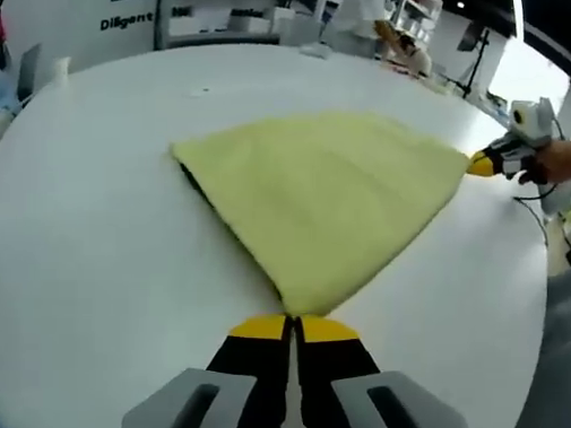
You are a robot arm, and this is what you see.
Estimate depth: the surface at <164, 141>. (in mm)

236mm

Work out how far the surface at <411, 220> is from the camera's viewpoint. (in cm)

19.8cm

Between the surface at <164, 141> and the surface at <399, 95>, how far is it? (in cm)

66.6cm

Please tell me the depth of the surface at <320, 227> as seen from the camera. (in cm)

16.8cm

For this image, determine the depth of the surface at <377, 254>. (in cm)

16.4cm

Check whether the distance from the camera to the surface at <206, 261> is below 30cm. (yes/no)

Yes

